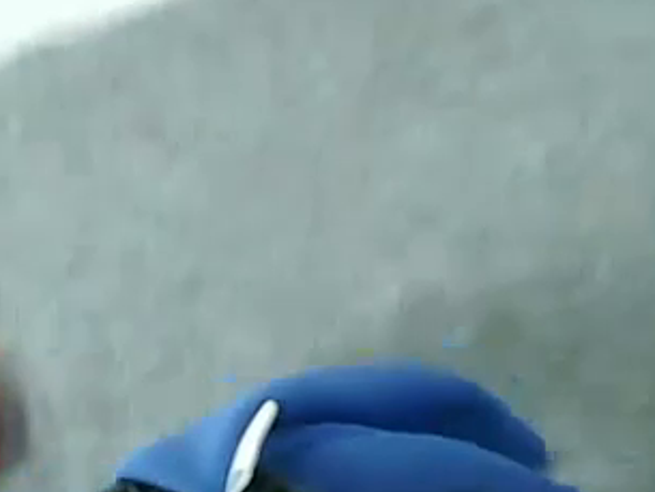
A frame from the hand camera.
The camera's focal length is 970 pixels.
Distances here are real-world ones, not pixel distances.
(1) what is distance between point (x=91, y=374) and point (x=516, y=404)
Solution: 178 mm
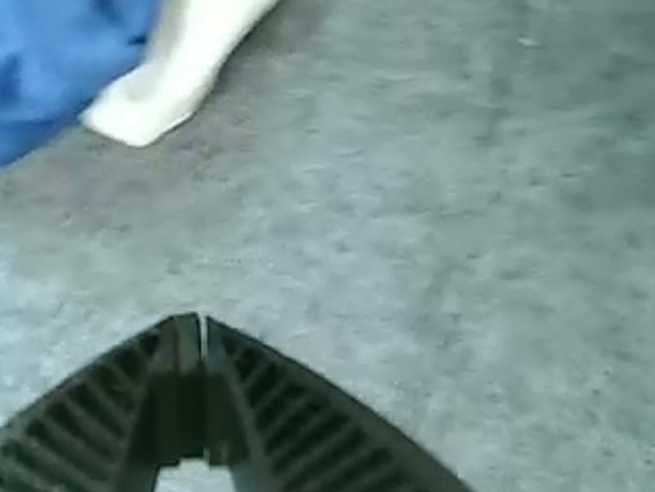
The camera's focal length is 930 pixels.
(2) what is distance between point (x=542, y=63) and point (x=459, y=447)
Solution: 107 mm
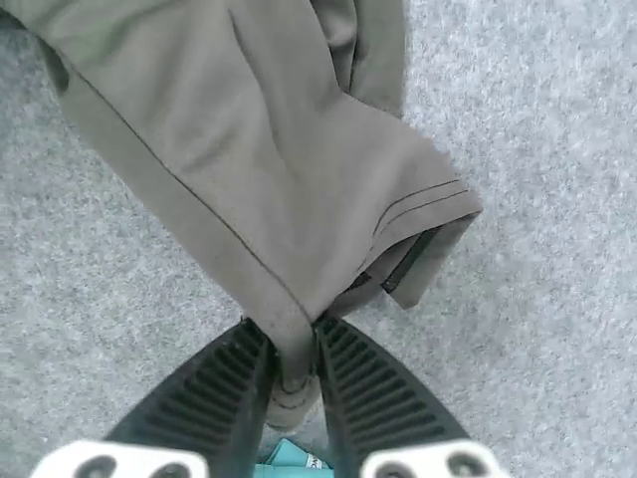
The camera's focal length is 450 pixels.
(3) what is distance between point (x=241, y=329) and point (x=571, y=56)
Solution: 245 mm
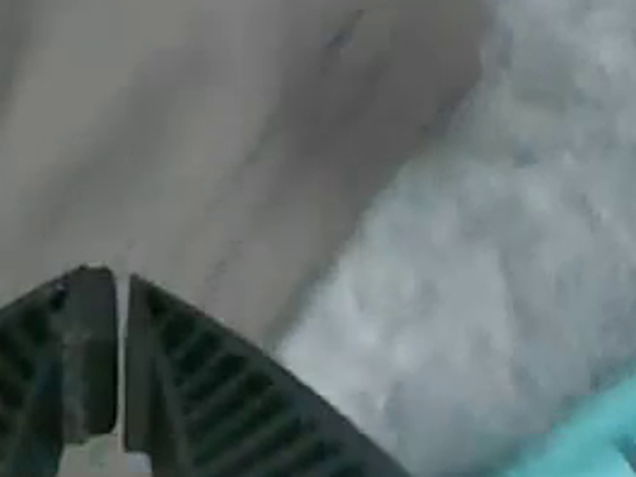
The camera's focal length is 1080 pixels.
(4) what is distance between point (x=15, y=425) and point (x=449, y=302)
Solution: 113 mm
